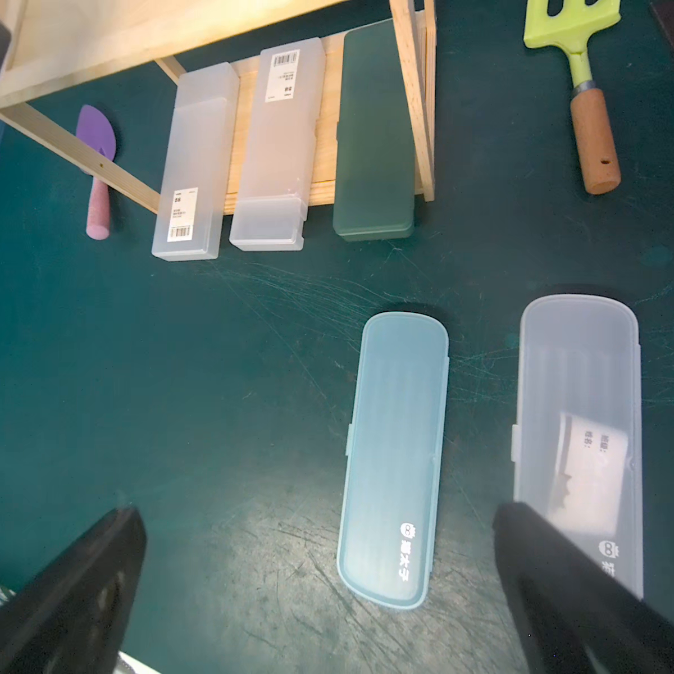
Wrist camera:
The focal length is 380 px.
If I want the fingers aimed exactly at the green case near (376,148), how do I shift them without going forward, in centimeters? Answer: Roughly 5.6 cm right and 6.5 cm up.
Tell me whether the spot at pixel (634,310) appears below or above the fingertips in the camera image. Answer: In the camera image, the spot at pixel (634,310) is above the fingertips.
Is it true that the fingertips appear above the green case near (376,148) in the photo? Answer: No.
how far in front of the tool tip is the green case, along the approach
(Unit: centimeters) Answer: Approx. 30.5 cm.
